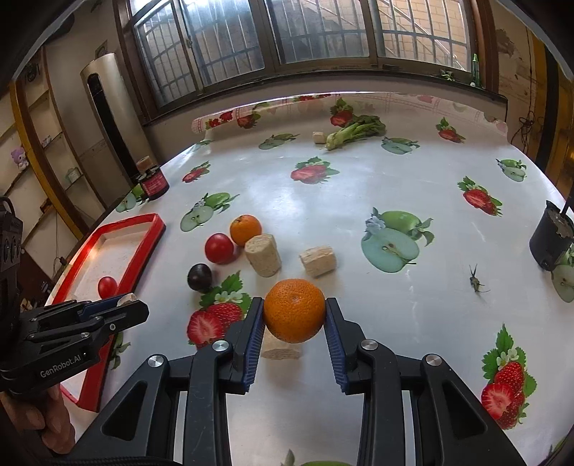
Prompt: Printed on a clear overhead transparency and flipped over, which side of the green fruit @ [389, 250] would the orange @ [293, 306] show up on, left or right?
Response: Right

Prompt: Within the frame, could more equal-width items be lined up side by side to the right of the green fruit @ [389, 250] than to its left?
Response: No

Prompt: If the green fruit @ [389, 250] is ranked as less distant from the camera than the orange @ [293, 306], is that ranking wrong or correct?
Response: Wrong

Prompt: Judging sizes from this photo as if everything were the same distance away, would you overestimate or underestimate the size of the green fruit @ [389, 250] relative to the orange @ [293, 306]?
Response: Underestimate

